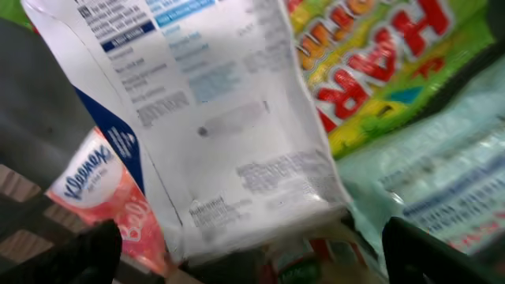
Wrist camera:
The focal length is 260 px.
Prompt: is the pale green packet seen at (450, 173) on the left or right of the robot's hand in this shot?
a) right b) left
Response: a)

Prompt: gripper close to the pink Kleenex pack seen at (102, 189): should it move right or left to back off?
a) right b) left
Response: a)

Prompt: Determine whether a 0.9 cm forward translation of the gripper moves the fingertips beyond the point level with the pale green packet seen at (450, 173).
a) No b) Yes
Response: a)

